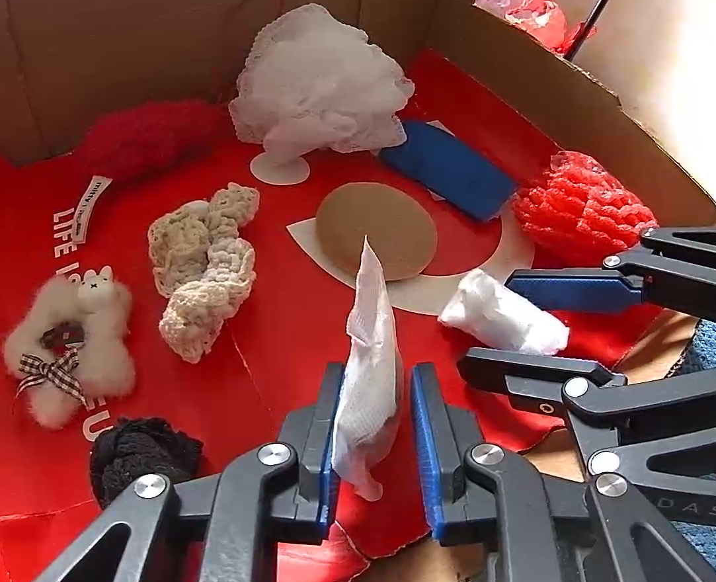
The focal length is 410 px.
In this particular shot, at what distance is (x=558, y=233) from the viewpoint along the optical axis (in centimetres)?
17.0

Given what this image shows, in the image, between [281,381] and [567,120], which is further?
[567,120]

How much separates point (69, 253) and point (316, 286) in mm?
120

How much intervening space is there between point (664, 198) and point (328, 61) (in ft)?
0.622

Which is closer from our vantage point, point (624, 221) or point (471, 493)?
point (471, 493)

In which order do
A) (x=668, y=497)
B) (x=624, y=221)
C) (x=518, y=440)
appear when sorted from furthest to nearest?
(x=624, y=221), (x=518, y=440), (x=668, y=497)

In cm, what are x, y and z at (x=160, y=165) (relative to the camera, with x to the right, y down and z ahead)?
(-9.9, -6.1, 17.9)

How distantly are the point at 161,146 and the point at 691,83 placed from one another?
107.7cm

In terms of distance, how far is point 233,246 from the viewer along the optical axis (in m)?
0.132

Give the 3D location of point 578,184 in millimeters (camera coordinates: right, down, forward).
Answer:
(101, -48, 164)

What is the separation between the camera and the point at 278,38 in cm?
17.7

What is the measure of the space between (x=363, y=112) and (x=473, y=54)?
125 mm

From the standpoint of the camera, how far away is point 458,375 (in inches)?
5.99

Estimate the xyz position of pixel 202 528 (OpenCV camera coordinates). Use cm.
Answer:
(-3.1, 4.7, 6.7)

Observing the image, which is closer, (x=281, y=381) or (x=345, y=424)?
(x=345, y=424)

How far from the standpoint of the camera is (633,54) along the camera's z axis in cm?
72.8

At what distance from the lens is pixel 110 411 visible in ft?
0.401

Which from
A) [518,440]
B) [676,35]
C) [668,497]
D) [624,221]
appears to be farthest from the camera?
[676,35]

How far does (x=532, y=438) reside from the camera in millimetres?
136

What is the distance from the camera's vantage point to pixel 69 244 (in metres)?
0.158

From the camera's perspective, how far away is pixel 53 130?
0.576ft

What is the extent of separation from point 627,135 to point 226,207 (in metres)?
0.204

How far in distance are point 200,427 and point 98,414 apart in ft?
0.133
